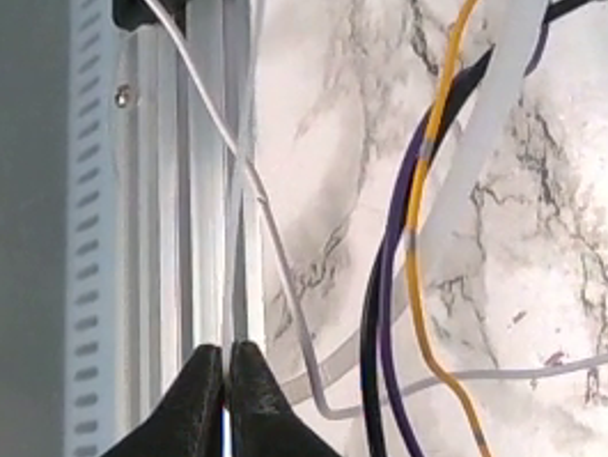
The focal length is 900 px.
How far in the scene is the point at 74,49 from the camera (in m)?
0.422

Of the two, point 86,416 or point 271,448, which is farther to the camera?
point 86,416

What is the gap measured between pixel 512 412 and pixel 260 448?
0.141 m

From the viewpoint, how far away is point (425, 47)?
26.5 centimetres

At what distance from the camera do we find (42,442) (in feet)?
1.250

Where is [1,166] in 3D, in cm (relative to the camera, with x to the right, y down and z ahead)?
(-15.6, -3.2, 45.7)

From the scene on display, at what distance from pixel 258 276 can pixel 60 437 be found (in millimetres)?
132

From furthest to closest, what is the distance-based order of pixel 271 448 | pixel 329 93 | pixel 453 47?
pixel 329 93, pixel 453 47, pixel 271 448

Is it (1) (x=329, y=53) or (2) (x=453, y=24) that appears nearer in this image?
(2) (x=453, y=24)

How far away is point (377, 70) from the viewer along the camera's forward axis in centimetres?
27.8

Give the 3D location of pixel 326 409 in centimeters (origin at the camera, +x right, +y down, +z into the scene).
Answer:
(0.7, 5.4, 26.6)

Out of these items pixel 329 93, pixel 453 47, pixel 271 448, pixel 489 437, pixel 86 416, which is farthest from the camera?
pixel 86 416

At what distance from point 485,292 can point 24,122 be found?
0.292m

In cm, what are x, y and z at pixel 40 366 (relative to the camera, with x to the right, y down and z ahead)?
(-11.8, 6.2, 39.4)

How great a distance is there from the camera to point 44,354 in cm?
39.2

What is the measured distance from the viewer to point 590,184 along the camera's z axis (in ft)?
0.723

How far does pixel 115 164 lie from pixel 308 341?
139mm

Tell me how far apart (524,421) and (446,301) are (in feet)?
0.127

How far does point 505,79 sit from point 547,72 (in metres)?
0.012

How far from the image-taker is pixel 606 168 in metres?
0.218

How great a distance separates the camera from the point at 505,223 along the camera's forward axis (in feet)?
0.771

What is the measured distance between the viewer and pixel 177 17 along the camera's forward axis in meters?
0.365

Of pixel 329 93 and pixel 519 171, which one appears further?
pixel 329 93
